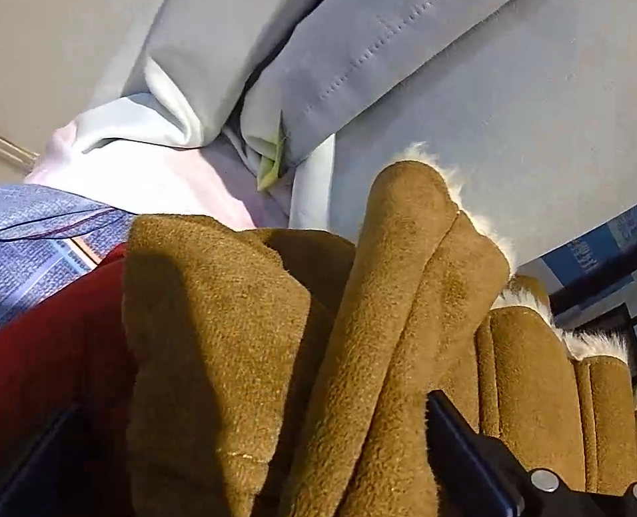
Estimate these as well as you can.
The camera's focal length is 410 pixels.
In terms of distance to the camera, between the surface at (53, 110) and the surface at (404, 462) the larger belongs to the surface at (53, 110).
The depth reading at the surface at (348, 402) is 0.083 m.
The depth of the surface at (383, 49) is 0.234 m.
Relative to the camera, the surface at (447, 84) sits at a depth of 0.243 m.
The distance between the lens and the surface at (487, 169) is 0.262 m.
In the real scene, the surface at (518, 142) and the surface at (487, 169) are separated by 0.031 m, point to point.
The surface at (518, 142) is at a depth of 0.240 m.
